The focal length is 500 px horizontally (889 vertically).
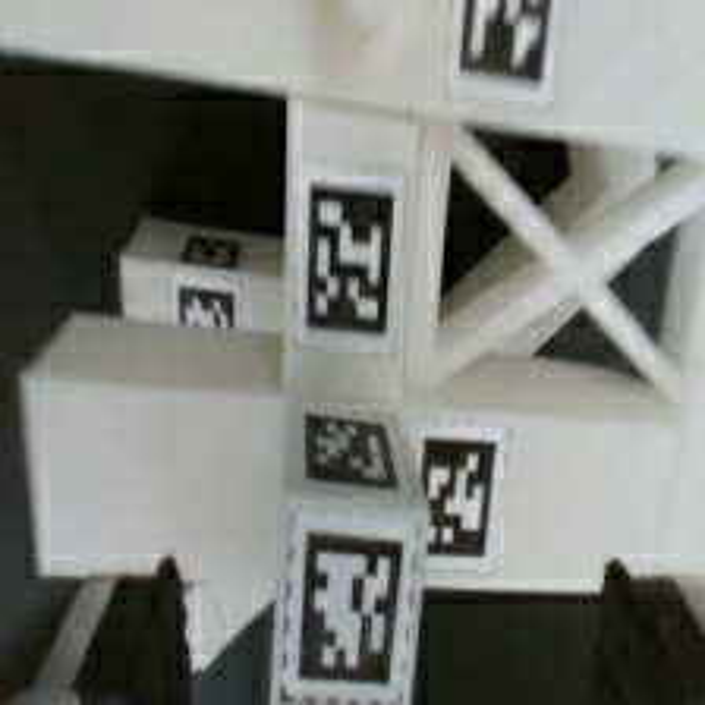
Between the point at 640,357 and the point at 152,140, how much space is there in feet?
0.59

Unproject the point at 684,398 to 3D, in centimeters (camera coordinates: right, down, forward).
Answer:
(9.0, 0.8, 13.7)

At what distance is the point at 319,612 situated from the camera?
102mm

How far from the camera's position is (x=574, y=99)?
111 mm

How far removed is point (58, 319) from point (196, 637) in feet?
0.32

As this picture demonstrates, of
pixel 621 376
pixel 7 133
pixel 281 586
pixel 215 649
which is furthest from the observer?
pixel 215 649

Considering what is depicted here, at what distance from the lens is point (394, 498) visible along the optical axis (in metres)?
0.10

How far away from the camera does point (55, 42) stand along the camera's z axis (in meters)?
0.10

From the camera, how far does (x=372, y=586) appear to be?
0.10 m

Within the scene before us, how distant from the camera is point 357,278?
12.0 cm

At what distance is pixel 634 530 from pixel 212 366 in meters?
0.12

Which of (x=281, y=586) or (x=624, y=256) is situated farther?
(x=624, y=256)

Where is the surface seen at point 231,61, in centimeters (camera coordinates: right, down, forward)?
(-2.6, -3.4, 10.4)

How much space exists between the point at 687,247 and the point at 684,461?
0.03m

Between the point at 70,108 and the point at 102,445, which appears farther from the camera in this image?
the point at 70,108

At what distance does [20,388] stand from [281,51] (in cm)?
17.7

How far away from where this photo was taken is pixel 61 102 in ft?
0.65

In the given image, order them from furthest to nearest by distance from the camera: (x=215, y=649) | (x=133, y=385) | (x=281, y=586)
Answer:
(x=215, y=649) → (x=133, y=385) → (x=281, y=586)

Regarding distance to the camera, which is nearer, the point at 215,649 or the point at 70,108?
the point at 70,108

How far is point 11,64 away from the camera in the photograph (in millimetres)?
193

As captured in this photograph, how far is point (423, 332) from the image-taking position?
0.13m

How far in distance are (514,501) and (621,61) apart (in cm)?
6.6

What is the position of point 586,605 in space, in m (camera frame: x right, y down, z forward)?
(0.123, 0.078, 0.267)
